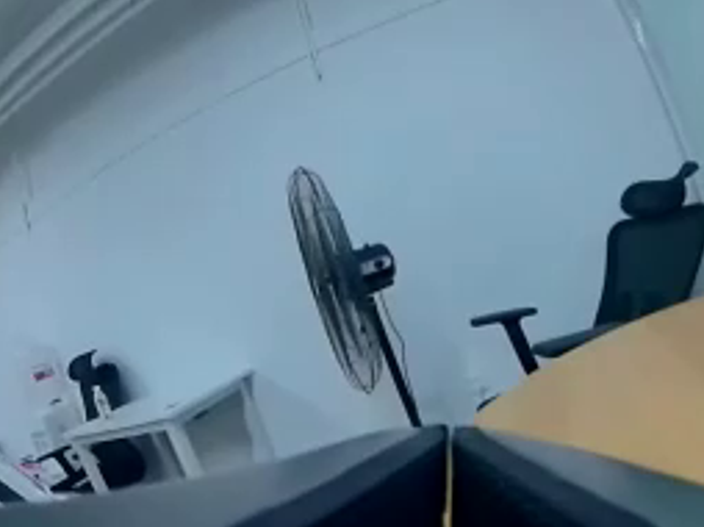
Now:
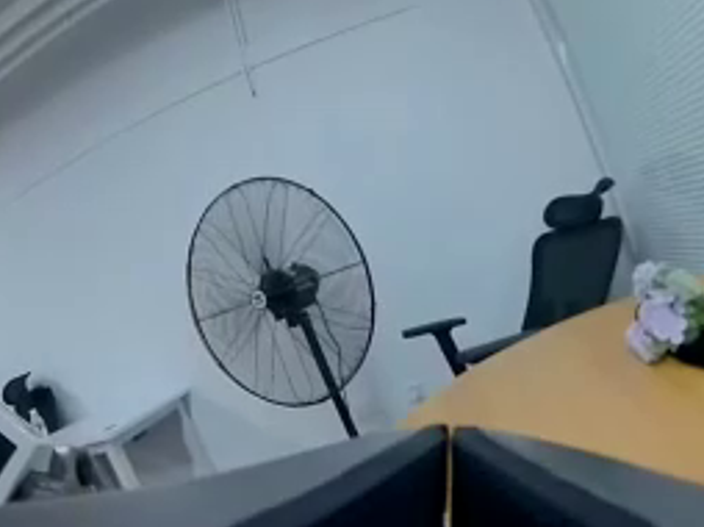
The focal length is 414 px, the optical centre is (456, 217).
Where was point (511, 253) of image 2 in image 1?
[589, 243]
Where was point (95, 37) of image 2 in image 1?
[161, 26]
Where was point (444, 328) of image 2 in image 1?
[513, 318]
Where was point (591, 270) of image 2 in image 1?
[673, 261]
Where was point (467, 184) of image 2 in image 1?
[538, 169]
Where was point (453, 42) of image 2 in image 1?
[522, 22]
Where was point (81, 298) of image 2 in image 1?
[148, 279]
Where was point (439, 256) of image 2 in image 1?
[508, 243]
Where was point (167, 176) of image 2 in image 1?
[234, 160]
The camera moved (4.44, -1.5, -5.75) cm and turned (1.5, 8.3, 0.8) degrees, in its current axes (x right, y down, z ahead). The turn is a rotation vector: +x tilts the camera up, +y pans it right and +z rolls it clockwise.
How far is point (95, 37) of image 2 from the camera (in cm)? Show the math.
Match in image 1: (161, 26)
Lens distortion: too large to triangulate
Estimated depth: about 186.0 cm
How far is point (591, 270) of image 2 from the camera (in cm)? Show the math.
Match in image 1: (673, 261)
Lens distortion: too large to triangulate
Estimated depth: about 130.5 cm
